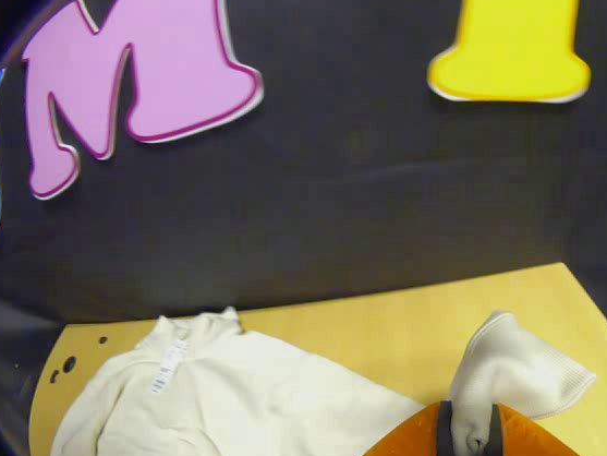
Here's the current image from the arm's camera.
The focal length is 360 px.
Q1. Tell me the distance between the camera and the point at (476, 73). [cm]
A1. around 27.0 cm

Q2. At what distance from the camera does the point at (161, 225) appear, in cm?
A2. around 43.0 cm

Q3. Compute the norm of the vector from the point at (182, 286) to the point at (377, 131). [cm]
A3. around 38.8 cm

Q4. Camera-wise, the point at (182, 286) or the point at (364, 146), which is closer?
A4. the point at (364, 146)

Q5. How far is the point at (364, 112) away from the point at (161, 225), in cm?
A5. around 29.1 cm

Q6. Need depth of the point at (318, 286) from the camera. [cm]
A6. around 50.0 cm

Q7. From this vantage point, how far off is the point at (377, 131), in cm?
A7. around 32.4 cm

